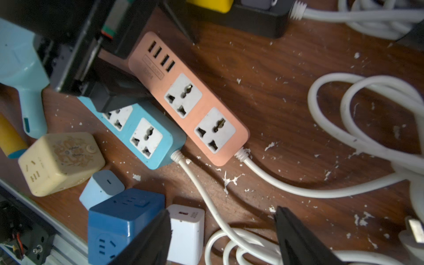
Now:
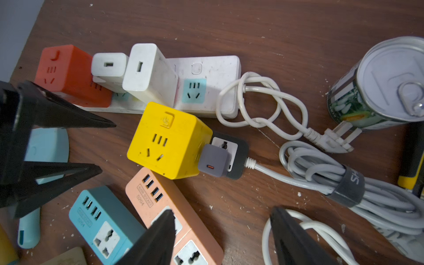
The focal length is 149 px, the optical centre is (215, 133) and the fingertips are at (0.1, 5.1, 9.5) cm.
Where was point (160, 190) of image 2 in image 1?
[171, 57]
